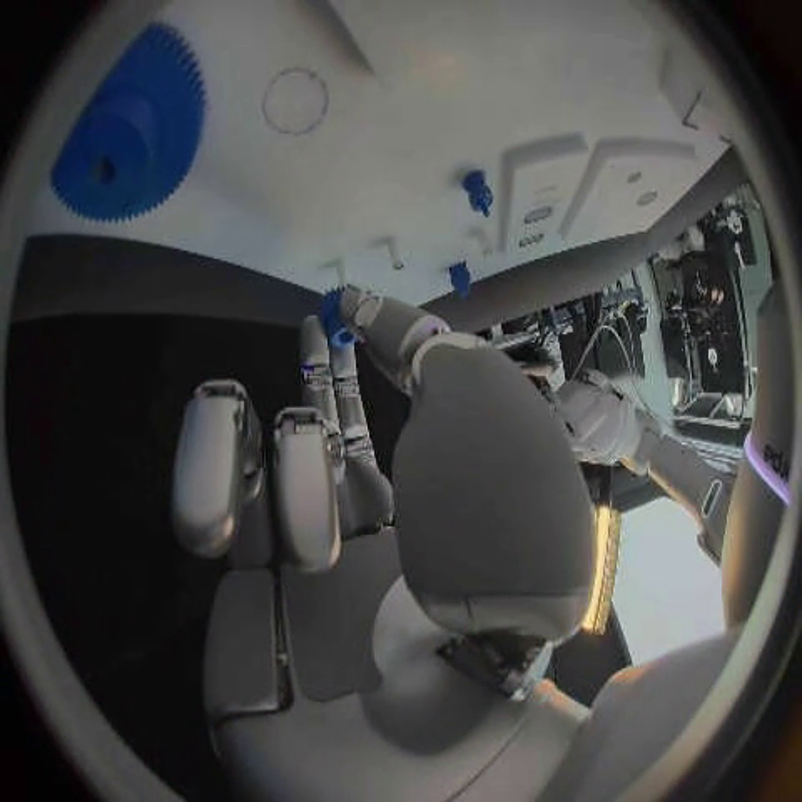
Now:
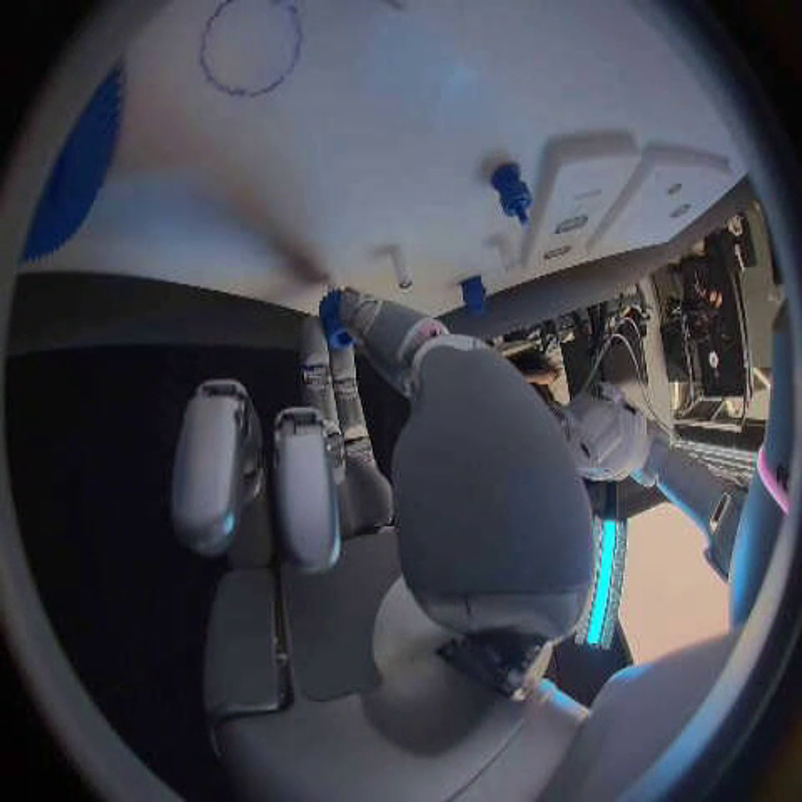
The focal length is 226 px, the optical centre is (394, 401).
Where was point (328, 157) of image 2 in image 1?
[341, 174]
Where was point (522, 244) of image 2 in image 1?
[498, 234]
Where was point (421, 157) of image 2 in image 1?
[407, 172]
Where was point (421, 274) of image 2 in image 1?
[413, 260]
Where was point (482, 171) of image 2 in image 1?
[455, 178]
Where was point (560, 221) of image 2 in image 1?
[527, 213]
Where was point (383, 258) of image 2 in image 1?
[380, 247]
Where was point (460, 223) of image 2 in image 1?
[441, 217]
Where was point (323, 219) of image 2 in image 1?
[335, 216]
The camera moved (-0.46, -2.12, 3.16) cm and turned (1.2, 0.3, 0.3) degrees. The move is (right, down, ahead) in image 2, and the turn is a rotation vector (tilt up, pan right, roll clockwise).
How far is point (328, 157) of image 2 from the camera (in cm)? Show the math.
In image 1: (341, 174)
Lens distortion: too large to triangulate
Estimated depth ≈ 5.6 cm
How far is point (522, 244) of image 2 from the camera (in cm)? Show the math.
In image 1: (498, 234)
Lens distortion: too large to triangulate
Estimated depth ≈ 13.7 cm
